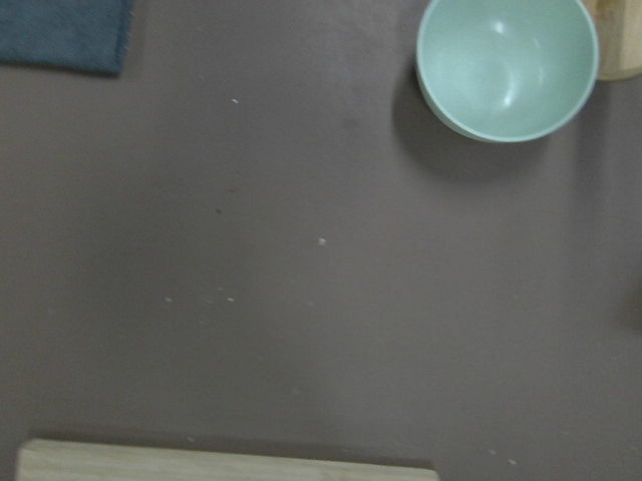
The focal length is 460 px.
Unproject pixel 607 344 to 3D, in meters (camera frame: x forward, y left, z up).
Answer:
(0.390, -0.240, -0.089)

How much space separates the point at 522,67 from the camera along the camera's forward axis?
382 millimetres

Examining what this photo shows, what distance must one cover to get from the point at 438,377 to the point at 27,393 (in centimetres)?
33.6

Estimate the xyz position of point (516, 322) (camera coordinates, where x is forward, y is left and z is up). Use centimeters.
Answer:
(38.8, -16.2, -7.0)

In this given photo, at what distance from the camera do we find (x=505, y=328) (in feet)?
1.271

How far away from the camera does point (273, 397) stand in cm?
38.1

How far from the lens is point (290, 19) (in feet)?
1.263

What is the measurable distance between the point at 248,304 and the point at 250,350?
0.038 metres

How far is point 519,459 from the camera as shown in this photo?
1.266 ft

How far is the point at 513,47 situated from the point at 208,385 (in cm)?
37.5

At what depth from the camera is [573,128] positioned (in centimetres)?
39.2

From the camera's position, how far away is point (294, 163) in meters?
0.383

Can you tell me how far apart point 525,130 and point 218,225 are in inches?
9.96

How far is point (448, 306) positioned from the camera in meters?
0.386

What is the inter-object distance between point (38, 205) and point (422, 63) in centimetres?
32.3

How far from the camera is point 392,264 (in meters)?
0.385

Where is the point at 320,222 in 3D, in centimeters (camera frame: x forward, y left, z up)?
(38.3, 0.1, 1.3)

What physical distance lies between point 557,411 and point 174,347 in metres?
0.323
